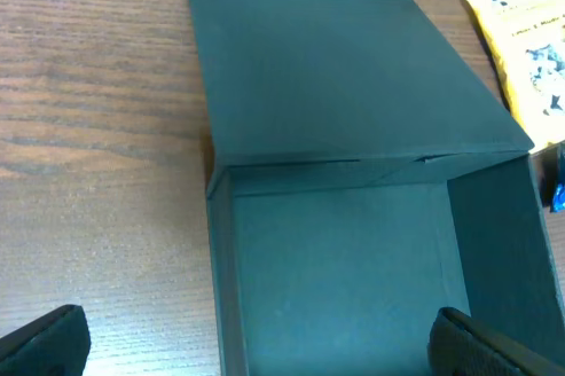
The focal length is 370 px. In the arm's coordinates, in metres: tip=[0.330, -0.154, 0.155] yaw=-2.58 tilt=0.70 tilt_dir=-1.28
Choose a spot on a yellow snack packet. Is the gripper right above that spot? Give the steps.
Yellow snack packet: pixel (559, 84)
Spot straight below the gripper: (200, 292)
Offset right in the picture ≈ 0.291 m
Offset up in the picture ≈ 0.172 m
Picture right, in the arm's axes = (cos(yaw), sin(yaw)) = (cos(-2.58), sin(-2.58)) = (-0.846, -0.533)
Picture up, in the arm's axes = (-sin(yaw), cos(yaw)) = (0.533, -0.846)
Move = offset right · picture right + offset up · picture up = 0.291 · (-0.846, -0.533) + 0.172 · (0.533, -0.846) = (-0.155, -0.301) m
Target = tip + move = (0.330, -0.154) + (-0.155, -0.301) = (0.175, -0.455) m
Length of the move = √((-0.155)² + (-0.301)²) = 0.339 m
Lined up (within 0.02 m)? 0.339 ≥ 0.02, so no
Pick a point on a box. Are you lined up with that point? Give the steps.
Box: pixel (374, 210)
Spot straight below the gripper: (200, 292)
Offset right in the picture ≈ 0.132 m
Offset up in the picture ≈ 0.063 m
Picture right, in the arm's axes = (cos(yaw), sin(yaw)) = (cos(-2.58), sin(-2.58)) = (-0.846, -0.533)
Picture up, in the arm's axes = (-sin(yaw), cos(yaw)) = (0.533, -0.846)
Move = offset right · picture right + offset up · picture up = 0.132 · (-0.846, -0.533) + 0.063 · (0.533, -0.846) = (-0.078, -0.124) m
Target = tip + move = (0.330, -0.154) + (-0.078, -0.124) = (0.252, -0.278) m
Length of the move = √((-0.078)² + (-0.124)²) = 0.146 m
Lined up (within 0.02 m)? 0.146 ≥ 0.02, so no
